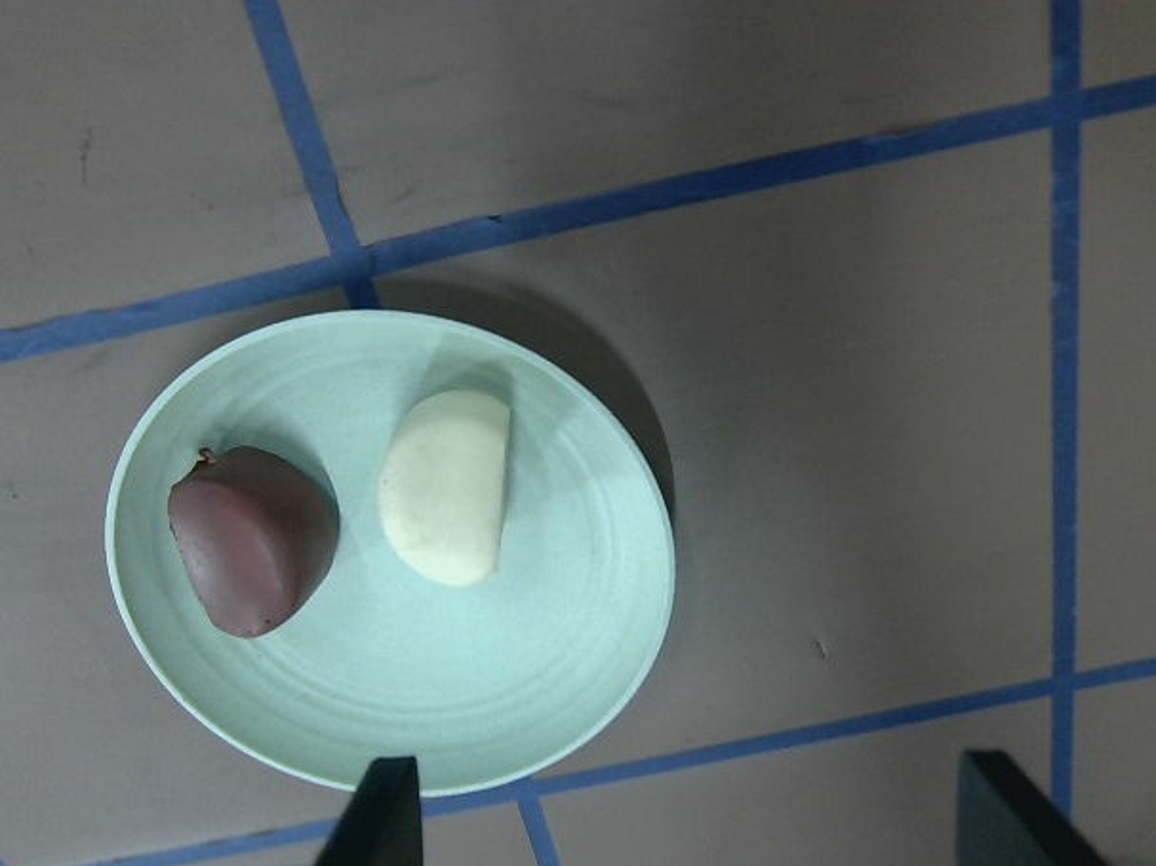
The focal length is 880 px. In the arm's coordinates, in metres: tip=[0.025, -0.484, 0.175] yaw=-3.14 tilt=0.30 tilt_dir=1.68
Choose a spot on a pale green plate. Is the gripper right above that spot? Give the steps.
Pale green plate: at (484, 680)
Spot straight below the gripper: (635, 456)
Error right in the picture ≈ -0.059 m
Error up in the picture ≈ -0.107 m
Picture right, in the arm's axes = (cos(yaw), sin(yaw)) = (cos(-3.14), sin(-3.14)) = (-1.000, -0.002)
Picture up, in the arm's axes = (-sin(yaw), cos(yaw)) = (0.002, -1.000)
Move = error right * picture right + error up * picture up = -0.059 * (-1.000, -0.002) + (-0.107) * (0.002, -1.000) = (0.059, 0.107) m
Target = tip + move = (0.025, -0.484) + (0.059, 0.107) = (0.084, -0.377) m
Length of the move = sqrt(0.059^2 + 0.107^2) = 0.122 m
Lined up (within 0.02 m)? 0.122 >= 0.02, so no
